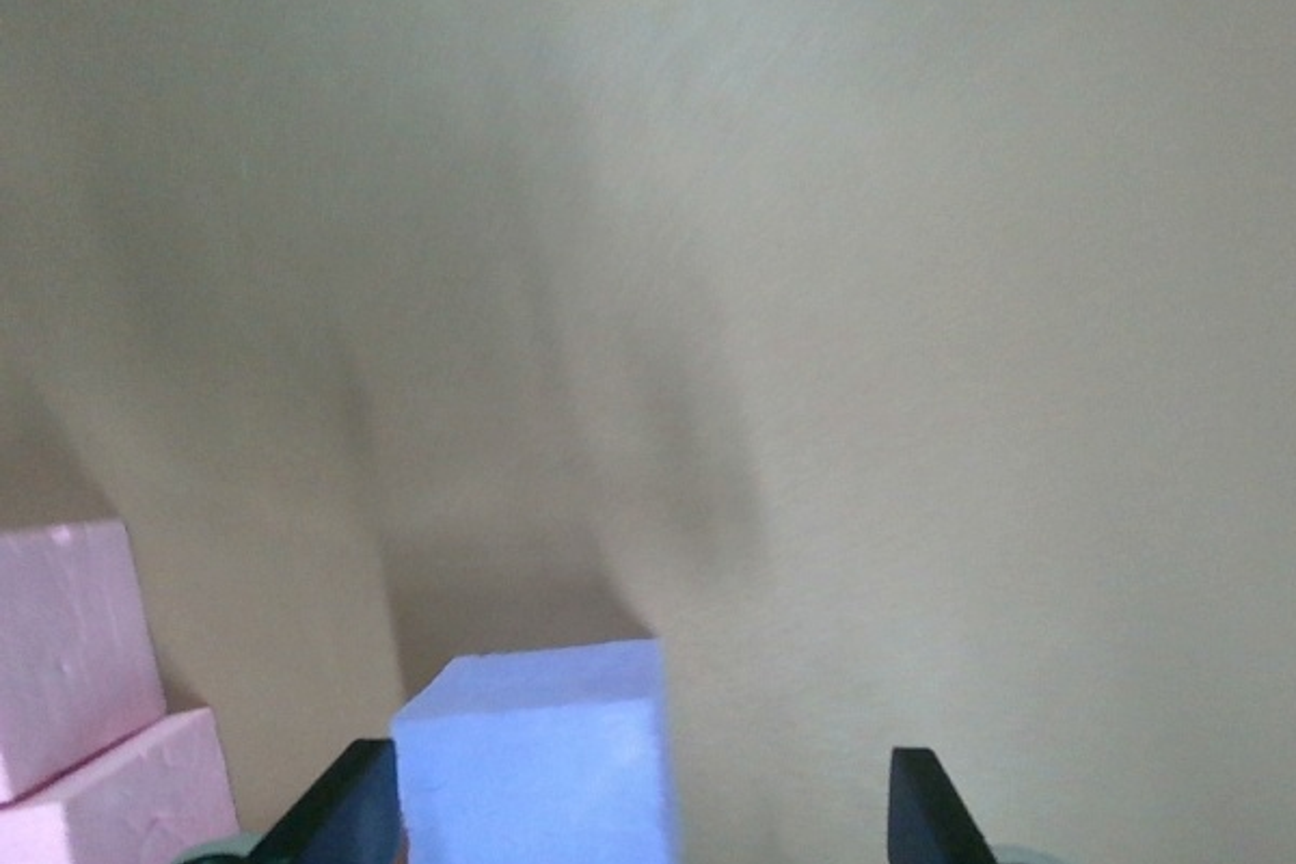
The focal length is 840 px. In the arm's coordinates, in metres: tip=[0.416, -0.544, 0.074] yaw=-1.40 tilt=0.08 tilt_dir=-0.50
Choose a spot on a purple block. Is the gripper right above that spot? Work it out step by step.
Purple block: at (538, 802)
Spot straight below the gripper: (645, 790)
Gap right in the image ≈ -0.020 m
Gap up in the image ≈ 0.001 m
Image right, in the arm's axes = (cos(yaw), sin(yaw)) = (cos(-1.40), sin(-1.40)) = (0.170, -0.985)
Image up, in the arm's axes = (-sin(yaw), cos(yaw)) = (0.985, 0.170)
Move = gap right × image right + gap up × image up = -0.020 × (0.170, -0.985) + 0.001 × (0.985, 0.170) = (-0.002, 0.020) m
Goal = tip + move = (0.416, -0.544) + (-0.002, 0.020) = (0.414, -0.524) m
Length of the move = √((-0.002)² + 0.020²) = 0.02010 m
Lined up (within 0.02 m)? 0.02010 ≥ 0.02, so no
